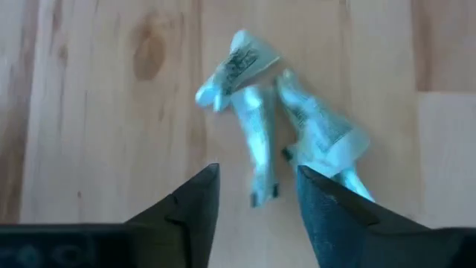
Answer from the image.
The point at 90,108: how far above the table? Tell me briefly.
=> Its height is 0.0 inches.
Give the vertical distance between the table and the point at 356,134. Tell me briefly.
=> Its height is 0.6 inches.
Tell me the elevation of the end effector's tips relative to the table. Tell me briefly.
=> The drop is 1.0 inches.
